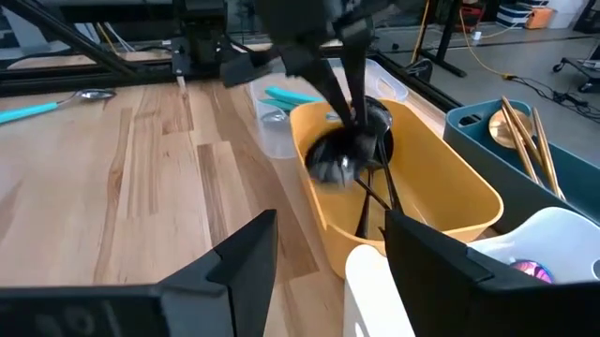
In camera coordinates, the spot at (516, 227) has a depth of 29.2 centimetres.
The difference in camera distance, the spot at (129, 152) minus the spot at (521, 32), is -367.8 centimetres.
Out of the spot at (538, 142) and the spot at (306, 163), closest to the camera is the spot at (306, 163).
